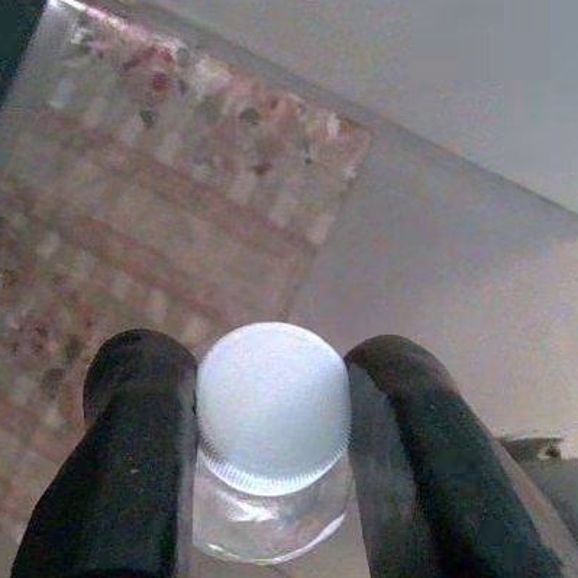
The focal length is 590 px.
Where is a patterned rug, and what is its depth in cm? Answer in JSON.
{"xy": [165, 197], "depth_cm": 69.7}
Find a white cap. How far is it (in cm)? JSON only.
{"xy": [273, 384], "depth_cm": 9.6}
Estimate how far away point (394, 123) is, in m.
0.639
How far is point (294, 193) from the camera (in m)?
0.667
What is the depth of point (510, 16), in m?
0.382
